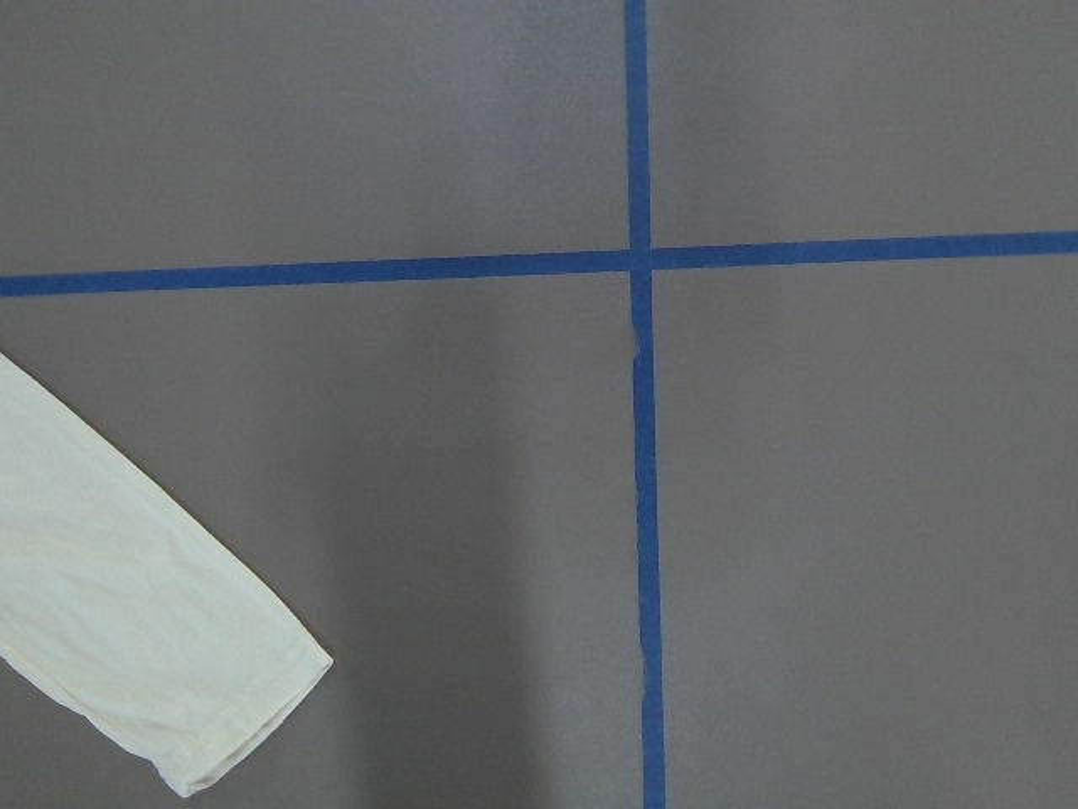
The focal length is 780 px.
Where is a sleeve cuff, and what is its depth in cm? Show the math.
Location: (253, 710)
Edge pixels: (235, 703), (263, 741)
Size in pixels = √((263 - 235)² + (741 - 703)²) = 47 px
Actual size ≈ 2.2 cm
Distance from the camera = focal length × actual size / size in pixels = 780 × 2.2 / 47 = 36.5 cm
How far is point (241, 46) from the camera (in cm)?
37.7
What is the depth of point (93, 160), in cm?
38.1
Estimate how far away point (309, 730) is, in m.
0.370
